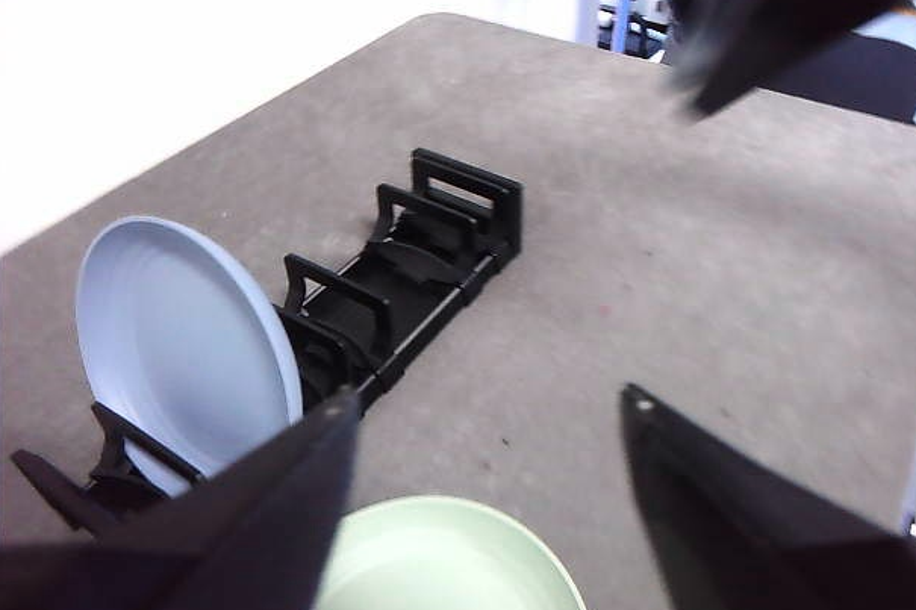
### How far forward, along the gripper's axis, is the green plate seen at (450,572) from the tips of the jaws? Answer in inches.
Around 9.0 in

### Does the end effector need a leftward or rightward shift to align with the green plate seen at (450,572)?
Left

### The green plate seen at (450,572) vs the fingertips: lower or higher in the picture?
Lower

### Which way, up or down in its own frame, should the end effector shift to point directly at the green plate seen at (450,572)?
Down

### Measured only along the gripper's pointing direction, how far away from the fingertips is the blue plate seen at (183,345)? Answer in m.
Around 0.299 m

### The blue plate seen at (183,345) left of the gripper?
Yes

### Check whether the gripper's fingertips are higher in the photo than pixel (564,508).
Yes

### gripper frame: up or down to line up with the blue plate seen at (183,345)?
Down

